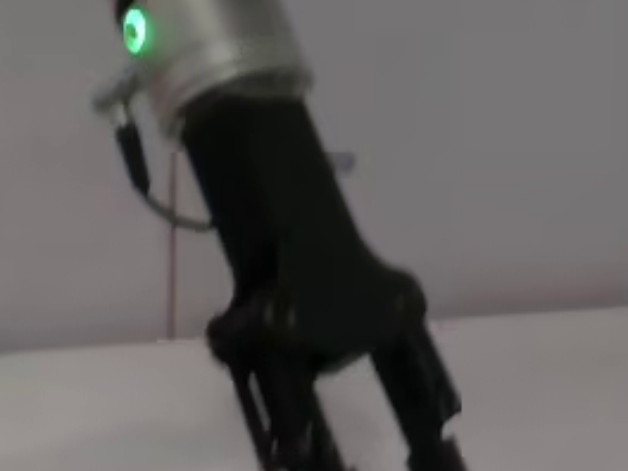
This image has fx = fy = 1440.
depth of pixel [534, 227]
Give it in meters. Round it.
0.96 meters.

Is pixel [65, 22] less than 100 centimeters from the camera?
Yes.

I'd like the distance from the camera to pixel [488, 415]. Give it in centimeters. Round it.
78 centimeters.

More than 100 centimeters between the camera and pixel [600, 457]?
No.

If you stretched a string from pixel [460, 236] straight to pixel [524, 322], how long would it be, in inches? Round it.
3 inches.

